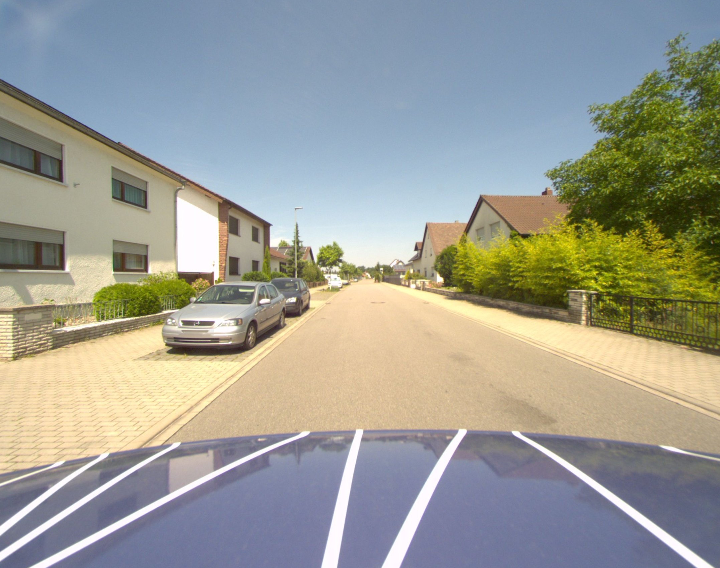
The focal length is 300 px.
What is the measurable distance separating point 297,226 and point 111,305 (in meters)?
22.0

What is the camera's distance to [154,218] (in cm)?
1380

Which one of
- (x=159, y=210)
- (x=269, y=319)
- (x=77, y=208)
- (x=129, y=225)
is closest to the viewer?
(x=269, y=319)

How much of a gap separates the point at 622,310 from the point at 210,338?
10992mm

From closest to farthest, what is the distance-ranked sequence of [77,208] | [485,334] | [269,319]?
[269,319]
[485,334]
[77,208]

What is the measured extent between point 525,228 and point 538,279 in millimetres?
12030

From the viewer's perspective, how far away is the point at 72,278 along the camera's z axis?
9.96m

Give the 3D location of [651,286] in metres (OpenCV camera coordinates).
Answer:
(8.72, 0.08, 9.13)

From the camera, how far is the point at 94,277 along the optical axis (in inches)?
424

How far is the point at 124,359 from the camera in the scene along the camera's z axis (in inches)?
244

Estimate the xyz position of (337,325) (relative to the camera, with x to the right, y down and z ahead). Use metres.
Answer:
(-0.76, 1.40, 10.44)

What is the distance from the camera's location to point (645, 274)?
28.0 feet

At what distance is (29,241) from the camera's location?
8.79 metres

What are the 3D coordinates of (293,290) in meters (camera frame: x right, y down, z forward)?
(-3.11, 0.30, 14.29)

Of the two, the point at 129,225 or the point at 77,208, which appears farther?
the point at 129,225

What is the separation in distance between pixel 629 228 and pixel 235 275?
22484mm

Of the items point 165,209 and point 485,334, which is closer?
point 485,334

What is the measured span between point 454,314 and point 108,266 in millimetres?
13791

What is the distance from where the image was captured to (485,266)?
50.5 feet

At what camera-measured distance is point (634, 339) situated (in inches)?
282

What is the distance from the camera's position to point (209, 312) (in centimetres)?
655

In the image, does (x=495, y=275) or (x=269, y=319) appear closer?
(x=269, y=319)

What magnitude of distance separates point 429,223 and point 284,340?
128ft
